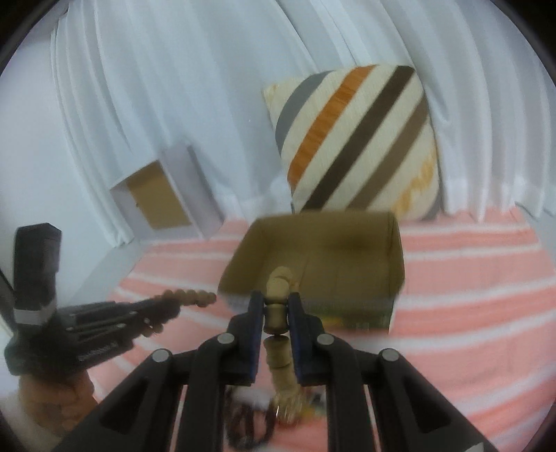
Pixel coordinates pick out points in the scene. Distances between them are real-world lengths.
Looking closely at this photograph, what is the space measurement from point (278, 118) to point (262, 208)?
25.4cm

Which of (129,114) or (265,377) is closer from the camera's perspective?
(265,377)

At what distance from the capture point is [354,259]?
15.87 inches

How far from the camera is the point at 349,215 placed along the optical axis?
381 mm

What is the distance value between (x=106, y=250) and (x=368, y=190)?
127.3 cm

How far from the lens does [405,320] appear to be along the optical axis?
269 millimetres

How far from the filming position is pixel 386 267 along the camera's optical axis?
35.9 cm

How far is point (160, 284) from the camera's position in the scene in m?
0.542

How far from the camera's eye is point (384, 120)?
0.348 metres

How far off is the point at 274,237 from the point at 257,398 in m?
0.333

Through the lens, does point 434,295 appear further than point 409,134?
No

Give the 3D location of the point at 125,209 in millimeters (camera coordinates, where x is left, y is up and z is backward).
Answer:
(669, 135, -785)

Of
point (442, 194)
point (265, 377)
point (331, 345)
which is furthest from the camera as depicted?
point (442, 194)

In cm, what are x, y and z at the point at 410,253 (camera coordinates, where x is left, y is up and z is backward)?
(-27.6, -2.8, -36.8)

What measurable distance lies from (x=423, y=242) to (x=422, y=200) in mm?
94

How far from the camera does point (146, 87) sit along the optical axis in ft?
1.554

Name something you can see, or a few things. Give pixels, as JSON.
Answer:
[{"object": "tan wooden bead bracelet", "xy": [276, 313]}]

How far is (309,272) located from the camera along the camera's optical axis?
416 mm
